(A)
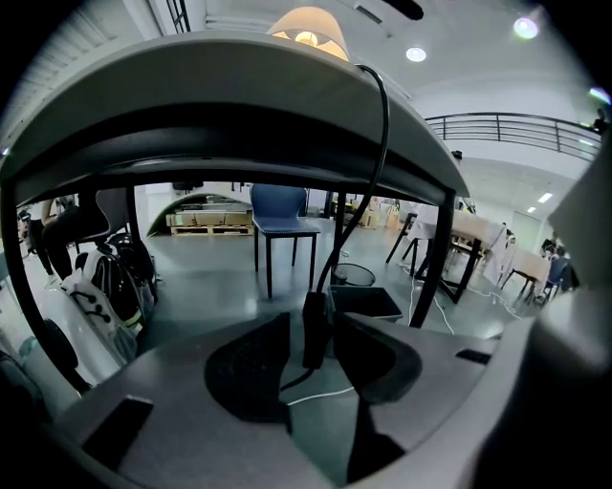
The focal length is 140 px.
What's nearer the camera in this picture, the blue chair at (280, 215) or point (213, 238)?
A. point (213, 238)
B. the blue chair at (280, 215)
B. the blue chair at (280, 215)
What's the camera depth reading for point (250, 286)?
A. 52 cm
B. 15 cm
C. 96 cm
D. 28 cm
C. 96 cm
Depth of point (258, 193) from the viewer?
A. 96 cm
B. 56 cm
A. 96 cm
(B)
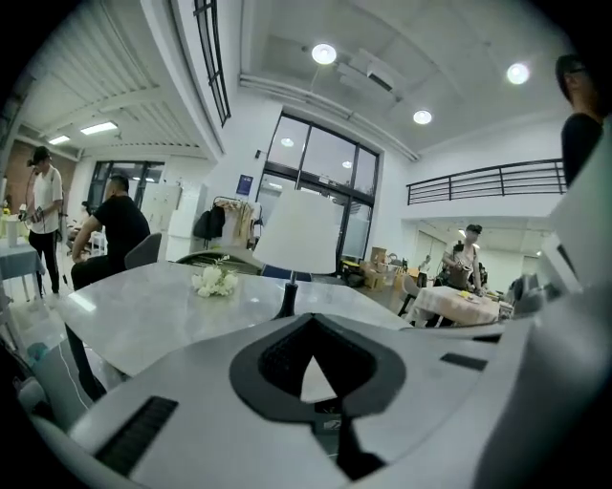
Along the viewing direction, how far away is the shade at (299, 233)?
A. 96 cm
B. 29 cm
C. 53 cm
B. 29 cm
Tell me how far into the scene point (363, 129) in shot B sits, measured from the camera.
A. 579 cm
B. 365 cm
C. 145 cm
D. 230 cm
B. 365 cm
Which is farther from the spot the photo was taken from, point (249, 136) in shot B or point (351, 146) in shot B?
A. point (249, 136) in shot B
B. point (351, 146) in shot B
B. point (351, 146) in shot B
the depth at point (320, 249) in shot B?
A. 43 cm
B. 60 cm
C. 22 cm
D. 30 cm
D. 30 cm
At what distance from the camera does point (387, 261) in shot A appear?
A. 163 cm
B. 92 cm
A. 163 cm
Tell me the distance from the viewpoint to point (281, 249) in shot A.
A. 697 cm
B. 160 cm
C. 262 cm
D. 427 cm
B. 160 cm
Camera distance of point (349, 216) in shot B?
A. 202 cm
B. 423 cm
B. 423 cm
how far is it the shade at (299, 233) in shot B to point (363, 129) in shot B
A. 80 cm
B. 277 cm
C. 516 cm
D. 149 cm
C. 516 cm
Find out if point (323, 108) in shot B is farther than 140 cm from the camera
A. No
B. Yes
B. Yes
